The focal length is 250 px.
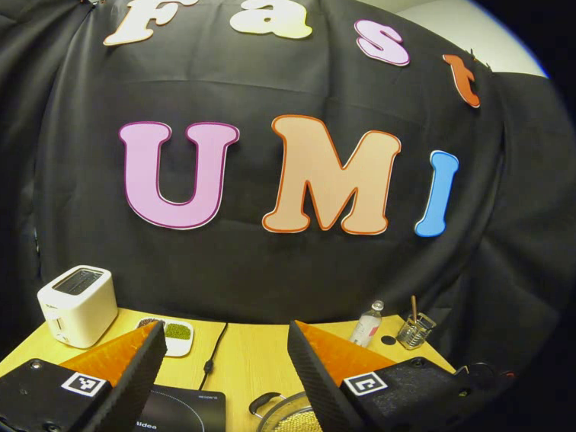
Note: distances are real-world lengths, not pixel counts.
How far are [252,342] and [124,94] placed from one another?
2.712 ft

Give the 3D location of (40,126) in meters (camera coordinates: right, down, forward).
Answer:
(-0.712, -0.324, 0.390)

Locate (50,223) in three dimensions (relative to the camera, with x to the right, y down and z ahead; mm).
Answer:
(-676, 27, 456)

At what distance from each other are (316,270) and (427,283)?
441 millimetres

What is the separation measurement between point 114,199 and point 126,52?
51.2 cm

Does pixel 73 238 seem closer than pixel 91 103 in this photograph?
No

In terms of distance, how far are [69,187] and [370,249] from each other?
868mm

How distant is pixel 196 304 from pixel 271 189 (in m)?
0.41

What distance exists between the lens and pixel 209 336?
1.771 feet

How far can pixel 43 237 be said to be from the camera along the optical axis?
448mm

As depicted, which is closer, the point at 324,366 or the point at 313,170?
the point at 324,366

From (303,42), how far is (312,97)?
212 mm

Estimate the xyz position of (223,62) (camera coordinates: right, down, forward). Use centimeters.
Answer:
(-13.4, -44.5, 49.2)

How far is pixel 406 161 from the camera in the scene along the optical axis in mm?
610

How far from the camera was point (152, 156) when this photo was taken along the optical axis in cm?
49.8

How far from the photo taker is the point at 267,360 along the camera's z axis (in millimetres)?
491

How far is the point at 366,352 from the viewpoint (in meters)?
0.10

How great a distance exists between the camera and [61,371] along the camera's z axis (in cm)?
4.3

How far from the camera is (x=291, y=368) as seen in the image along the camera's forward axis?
1.561ft

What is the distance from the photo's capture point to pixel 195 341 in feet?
1.66

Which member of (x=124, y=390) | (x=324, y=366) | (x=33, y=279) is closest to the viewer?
(x=124, y=390)

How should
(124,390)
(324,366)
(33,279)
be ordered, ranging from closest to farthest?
(124,390) < (324,366) < (33,279)

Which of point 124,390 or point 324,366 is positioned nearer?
point 124,390
